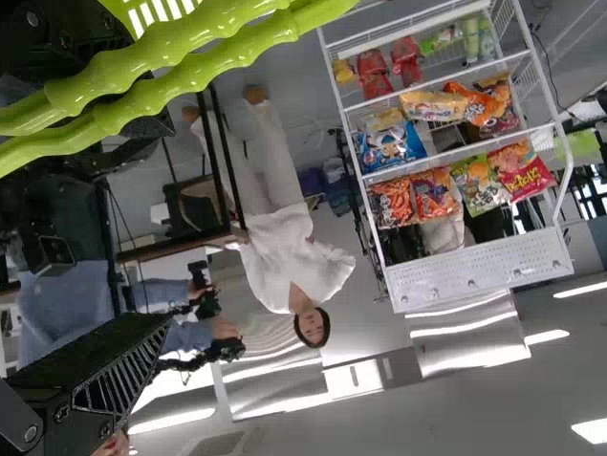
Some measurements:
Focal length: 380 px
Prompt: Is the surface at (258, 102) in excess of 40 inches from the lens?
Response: yes

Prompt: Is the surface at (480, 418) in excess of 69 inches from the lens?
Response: yes

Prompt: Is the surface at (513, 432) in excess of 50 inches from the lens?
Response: yes

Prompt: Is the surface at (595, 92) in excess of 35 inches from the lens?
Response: yes

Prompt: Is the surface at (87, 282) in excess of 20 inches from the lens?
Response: yes

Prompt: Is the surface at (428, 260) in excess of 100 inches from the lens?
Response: no

